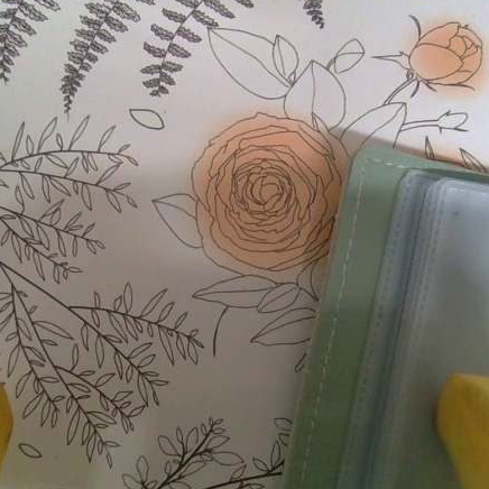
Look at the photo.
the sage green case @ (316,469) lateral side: right
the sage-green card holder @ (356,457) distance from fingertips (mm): 32
